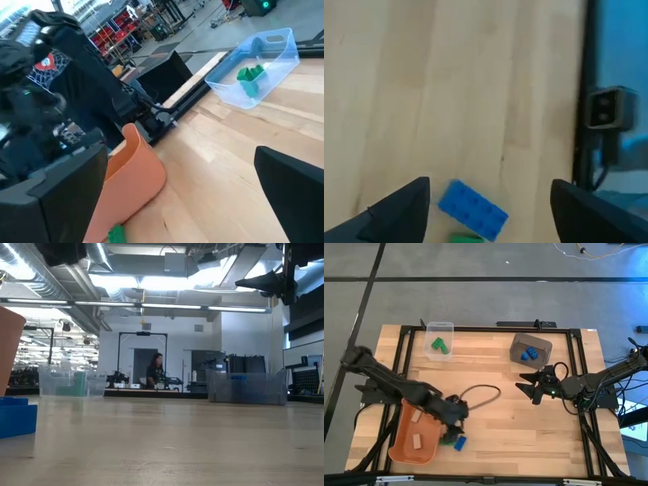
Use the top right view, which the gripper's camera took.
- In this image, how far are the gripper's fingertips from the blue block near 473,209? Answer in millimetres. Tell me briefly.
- Measured at the fingertips, my distance to the blue block near 473,209 is 165 mm.
